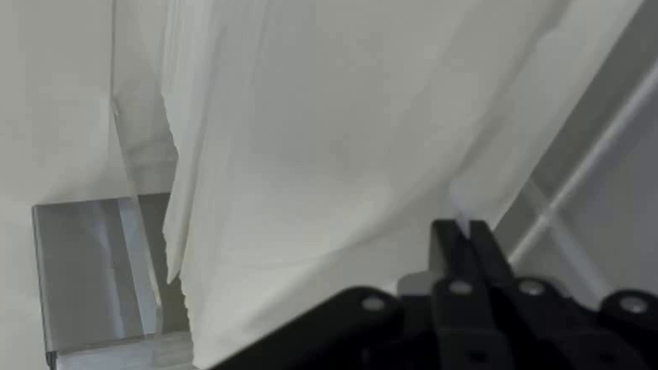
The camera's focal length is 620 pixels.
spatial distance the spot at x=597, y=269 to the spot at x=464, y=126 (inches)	3.7
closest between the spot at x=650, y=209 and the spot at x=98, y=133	spot at x=650, y=209
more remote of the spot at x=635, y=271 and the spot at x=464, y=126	spot at x=635, y=271
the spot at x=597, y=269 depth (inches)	8.9
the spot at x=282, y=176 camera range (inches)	7.5
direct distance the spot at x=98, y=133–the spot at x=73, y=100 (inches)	1.2
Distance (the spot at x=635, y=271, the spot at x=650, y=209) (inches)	0.9
